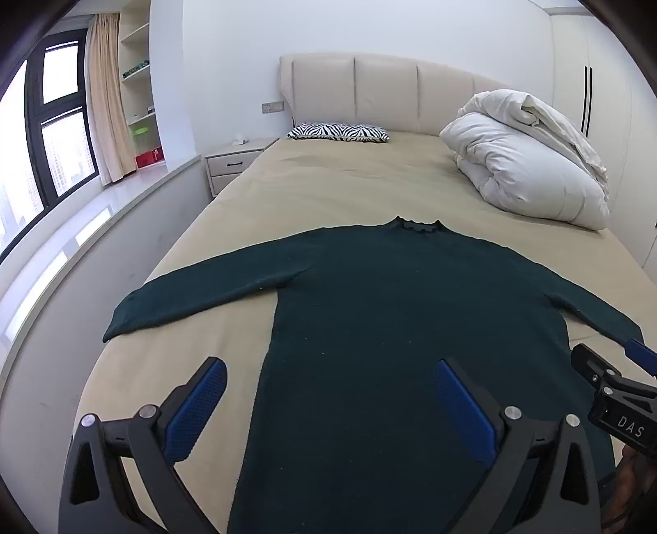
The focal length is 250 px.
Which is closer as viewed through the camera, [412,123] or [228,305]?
[228,305]

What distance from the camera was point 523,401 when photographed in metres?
0.207

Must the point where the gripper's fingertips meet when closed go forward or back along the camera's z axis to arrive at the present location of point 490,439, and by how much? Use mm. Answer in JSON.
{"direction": "back", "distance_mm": 72}

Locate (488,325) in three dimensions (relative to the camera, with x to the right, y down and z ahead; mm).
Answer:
(220, 57, 294)

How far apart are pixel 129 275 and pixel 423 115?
2037 millimetres

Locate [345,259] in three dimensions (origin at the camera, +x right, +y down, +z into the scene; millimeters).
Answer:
(28, -40, 406)

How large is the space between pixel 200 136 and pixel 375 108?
1.429 m

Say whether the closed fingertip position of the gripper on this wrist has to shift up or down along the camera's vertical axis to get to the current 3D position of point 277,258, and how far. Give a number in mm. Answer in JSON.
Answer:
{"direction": "up", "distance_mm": 76}

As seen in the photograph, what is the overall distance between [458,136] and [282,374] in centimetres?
89.8

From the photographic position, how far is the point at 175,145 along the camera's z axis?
1652mm

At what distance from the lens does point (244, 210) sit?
1.861 feet

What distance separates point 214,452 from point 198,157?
1937 mm

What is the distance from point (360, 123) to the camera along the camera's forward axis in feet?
4.771

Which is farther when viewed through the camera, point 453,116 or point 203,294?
point 453,116

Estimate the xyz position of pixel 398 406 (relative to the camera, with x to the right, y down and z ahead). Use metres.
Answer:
(0.070, 0.123, 0.227)

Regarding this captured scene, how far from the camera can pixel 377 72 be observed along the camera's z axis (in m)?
1.207

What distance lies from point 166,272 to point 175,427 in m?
0.425

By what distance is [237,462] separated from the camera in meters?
0.182

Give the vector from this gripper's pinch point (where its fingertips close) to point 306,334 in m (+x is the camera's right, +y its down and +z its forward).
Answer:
(-0.026, 0.026, 0.166)

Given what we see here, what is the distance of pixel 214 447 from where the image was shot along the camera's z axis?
0.625ft

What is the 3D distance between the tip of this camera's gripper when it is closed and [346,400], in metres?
0.134

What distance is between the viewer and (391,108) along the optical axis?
1.353 meters

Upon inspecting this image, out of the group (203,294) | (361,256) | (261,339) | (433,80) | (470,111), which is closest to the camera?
(261,339)

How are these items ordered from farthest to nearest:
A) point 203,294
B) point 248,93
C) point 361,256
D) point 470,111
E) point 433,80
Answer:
point 248,93 → point 433,80 → point 470,111 → point 361,256 → point 203,294

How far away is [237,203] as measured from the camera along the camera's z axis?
0.607 m

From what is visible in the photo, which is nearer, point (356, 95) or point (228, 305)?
point (228, 305)

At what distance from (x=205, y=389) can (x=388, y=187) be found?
0.686 metres
